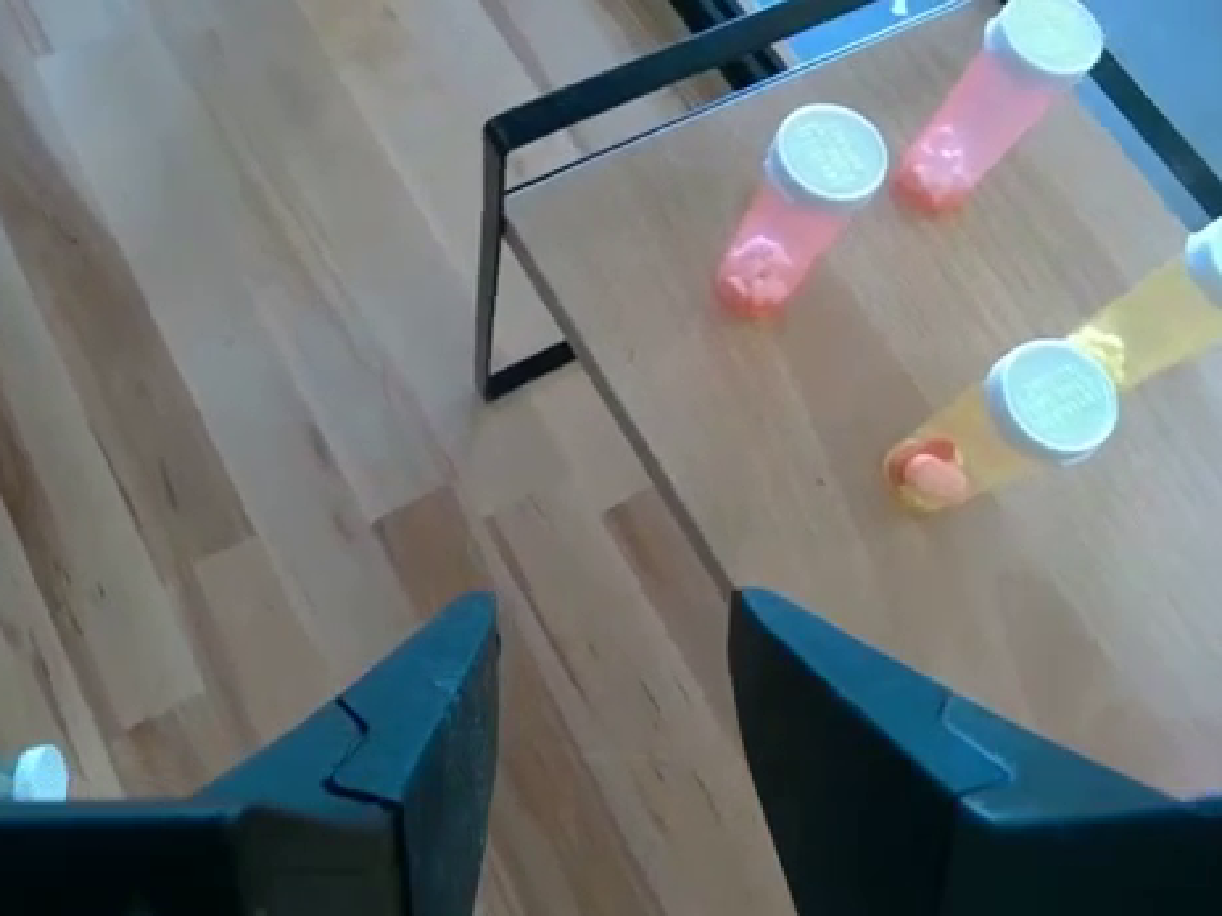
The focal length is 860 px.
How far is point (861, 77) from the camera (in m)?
0.291
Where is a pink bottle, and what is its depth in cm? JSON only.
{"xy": [1043, 40], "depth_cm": 21.4}
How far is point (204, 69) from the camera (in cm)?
44.0
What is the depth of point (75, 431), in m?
0.377
